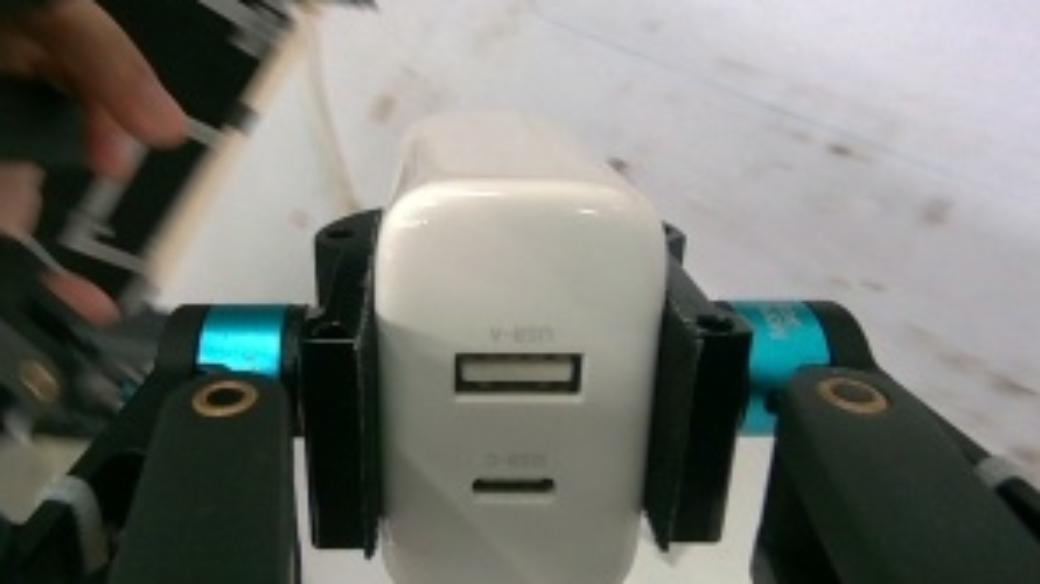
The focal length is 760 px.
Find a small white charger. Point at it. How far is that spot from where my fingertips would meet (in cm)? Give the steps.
Where the fingertips would meet: at (472, 270), depth ≈ 11.2 cm
Small white charger: at (520, 264), depth ≈ 7.7 cm
Forward = object depth − fingertip depth = 7.7 − 11.2 = -3.5 cm
Right of the fingertips ≈ 0.2 cm
Down from the fingertips ≈ -0.3 cm
Total distance = √(forward² + right² + down²) = √((-3.5)² + 0.2² + (-0.3)²) = 3.5 cm
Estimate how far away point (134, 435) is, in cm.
7.1
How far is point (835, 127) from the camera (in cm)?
21.6
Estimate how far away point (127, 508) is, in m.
0.069
